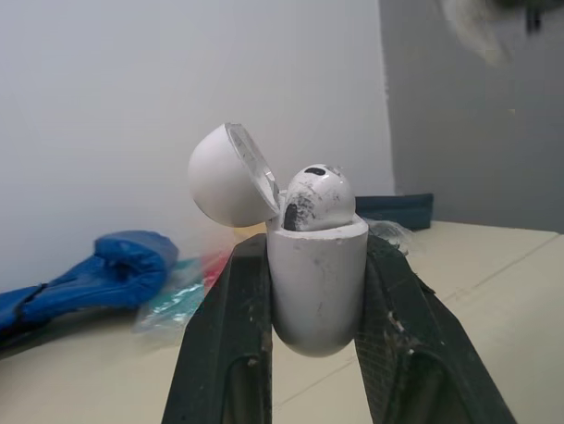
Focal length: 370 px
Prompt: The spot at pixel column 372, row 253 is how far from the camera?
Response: 77 millimeters

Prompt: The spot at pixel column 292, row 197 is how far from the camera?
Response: 72 millimeters

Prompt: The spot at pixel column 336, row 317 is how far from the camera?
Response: 72 millimeters

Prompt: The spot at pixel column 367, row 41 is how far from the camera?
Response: 840 millimeters

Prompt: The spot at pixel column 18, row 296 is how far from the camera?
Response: 460 millimeters

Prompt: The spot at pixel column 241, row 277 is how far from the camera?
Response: 70 millimeters

